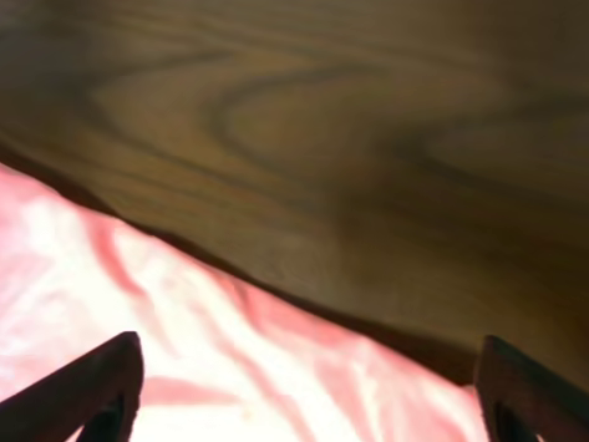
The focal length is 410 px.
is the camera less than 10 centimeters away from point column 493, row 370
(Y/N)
Y.

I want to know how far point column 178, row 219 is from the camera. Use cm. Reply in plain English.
That's 22.0 centimeters.

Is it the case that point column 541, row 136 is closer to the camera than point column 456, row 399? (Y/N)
N.

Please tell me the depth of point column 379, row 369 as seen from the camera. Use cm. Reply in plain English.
I'd estimate 17.5 centimeters.

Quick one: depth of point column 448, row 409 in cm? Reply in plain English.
Around 16.3 centimeters.

